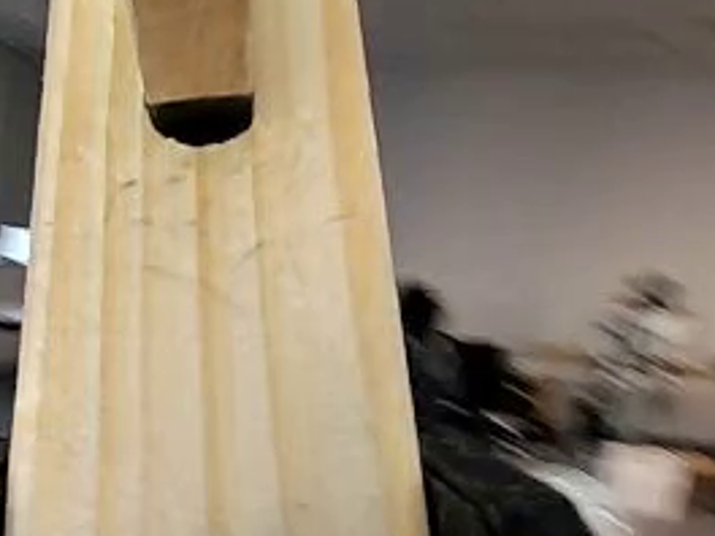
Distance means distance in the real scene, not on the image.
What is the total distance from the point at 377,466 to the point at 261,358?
0.016m

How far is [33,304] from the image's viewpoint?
0.082 meters

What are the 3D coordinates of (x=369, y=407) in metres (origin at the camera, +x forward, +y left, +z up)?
(0.080, -0.001, -0.013)

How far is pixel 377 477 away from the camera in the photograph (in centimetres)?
7.6

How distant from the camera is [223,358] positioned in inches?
3.16

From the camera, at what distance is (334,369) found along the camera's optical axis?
8.1 centimetres

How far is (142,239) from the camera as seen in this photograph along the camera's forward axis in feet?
0.279

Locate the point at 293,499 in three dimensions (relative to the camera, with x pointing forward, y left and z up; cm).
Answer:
(7.4, 0.6, -2.1)

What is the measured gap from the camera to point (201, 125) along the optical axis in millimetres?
89

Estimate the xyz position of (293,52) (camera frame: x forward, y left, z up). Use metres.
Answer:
(0.096, 0.007, 0.023)

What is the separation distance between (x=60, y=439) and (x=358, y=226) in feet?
0.124

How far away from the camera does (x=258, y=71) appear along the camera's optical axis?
3.69 inches

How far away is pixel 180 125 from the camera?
0.089 metres

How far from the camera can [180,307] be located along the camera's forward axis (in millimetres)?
82
